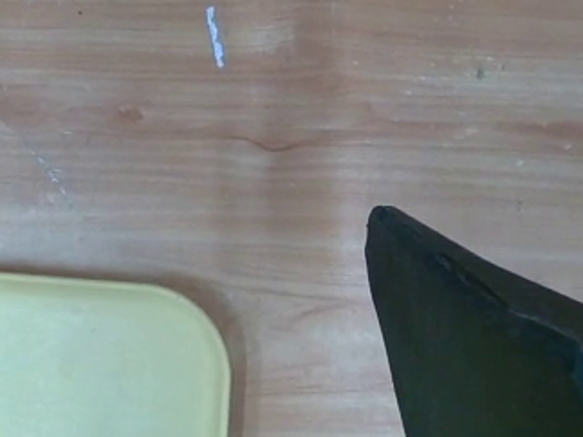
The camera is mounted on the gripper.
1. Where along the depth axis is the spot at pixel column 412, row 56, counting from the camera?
288 millimeters
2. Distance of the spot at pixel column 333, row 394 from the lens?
291 millimeters
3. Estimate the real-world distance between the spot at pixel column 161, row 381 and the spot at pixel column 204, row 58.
132 millimeters
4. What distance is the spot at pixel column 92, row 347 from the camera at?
284 millimeters
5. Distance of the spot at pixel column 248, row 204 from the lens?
287 millimeters
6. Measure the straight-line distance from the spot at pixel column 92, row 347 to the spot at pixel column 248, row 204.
85 millimeters
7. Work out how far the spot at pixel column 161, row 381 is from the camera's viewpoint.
285 millimeters
